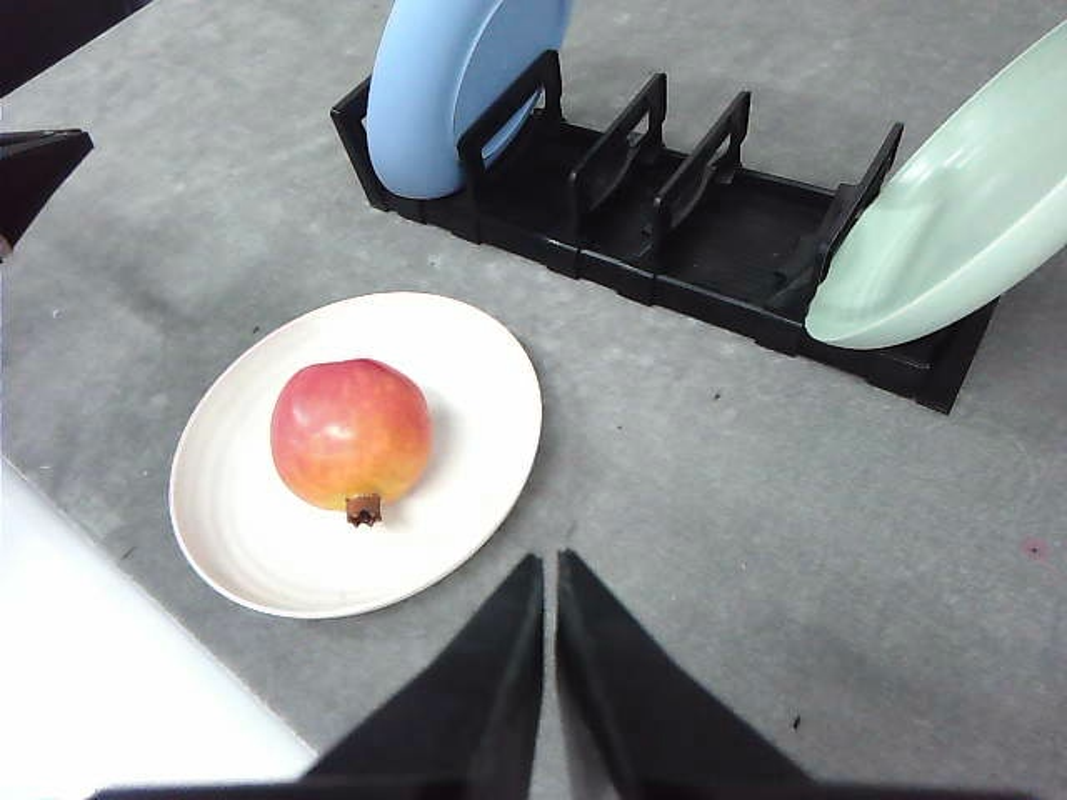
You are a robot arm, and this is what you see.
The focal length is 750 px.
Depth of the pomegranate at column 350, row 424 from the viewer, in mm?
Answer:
Roughly 343 mm from the viewpoint.
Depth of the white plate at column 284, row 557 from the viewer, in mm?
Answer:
Roughly 384 mm from the viewpoint.
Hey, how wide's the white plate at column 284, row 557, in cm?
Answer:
Roughly 19.9 cm.
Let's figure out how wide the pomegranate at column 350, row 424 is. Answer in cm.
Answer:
Around 7.7 cm across.
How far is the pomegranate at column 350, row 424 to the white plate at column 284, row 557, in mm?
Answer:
roughly 92 mm
